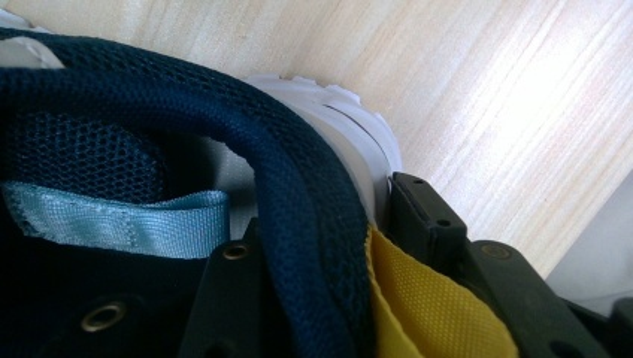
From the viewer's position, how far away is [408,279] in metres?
0.065

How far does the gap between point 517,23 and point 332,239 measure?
0.135m

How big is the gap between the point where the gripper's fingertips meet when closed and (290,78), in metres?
0.057

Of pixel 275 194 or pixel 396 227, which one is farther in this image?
pixel 396 227

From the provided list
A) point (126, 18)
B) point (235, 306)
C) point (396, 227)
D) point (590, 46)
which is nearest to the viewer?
point (235, 306)

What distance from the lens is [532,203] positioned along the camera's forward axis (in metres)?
0.160

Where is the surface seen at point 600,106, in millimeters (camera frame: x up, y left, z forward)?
(34, -133, 151)

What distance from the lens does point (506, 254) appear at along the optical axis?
74mm

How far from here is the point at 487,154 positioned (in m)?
0.152

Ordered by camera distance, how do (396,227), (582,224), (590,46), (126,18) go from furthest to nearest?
(582,224), (590,46), (126,18), (396,227)

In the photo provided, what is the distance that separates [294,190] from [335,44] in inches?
3.43

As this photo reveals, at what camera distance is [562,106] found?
149 mm

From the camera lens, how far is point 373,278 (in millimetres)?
67

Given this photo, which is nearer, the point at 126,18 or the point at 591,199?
the point at 126,18

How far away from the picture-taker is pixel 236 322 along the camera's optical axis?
0.055 meters

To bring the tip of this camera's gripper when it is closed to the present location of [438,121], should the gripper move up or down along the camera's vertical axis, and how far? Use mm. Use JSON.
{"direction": "up", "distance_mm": 33}

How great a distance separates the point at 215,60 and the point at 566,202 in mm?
179

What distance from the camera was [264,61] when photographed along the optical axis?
132 millimetres

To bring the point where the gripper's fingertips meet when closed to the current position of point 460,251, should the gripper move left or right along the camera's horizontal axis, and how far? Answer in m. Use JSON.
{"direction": "right", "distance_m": 0.025}

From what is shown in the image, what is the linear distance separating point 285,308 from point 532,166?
0.483ft

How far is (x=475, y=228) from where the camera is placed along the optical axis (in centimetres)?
16.1

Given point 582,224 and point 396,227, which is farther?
point 582,224

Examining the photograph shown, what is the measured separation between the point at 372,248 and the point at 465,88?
10.3 centimetres

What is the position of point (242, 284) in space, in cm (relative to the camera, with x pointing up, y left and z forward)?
(-2.1, 1.5, 6.5)

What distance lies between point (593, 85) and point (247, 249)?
172 mm

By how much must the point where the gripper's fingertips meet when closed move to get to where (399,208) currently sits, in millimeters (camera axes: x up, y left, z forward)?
(-1, -15, -16)

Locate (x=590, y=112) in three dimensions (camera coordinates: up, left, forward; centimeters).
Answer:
(3.1, -12.9, 15.1)
